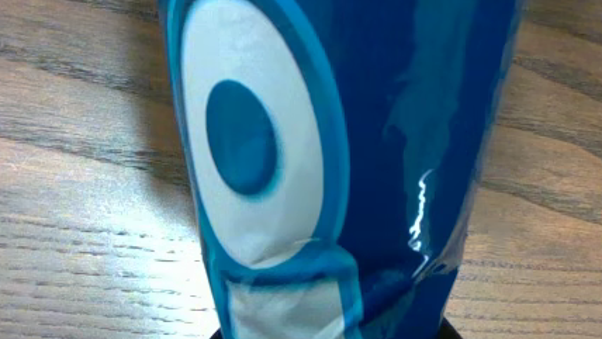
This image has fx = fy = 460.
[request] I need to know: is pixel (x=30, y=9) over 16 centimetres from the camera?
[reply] No.
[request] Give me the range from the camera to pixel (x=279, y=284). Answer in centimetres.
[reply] Approximately 6.1 centimetres.
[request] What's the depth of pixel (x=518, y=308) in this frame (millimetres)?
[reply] Approximately 112 millimetres.
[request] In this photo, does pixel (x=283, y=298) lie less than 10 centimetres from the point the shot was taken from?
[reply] Yes.
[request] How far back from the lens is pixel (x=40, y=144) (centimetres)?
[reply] Approximately 8.8 centimetres.
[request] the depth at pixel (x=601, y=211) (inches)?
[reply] Approximately 4.0 inches.
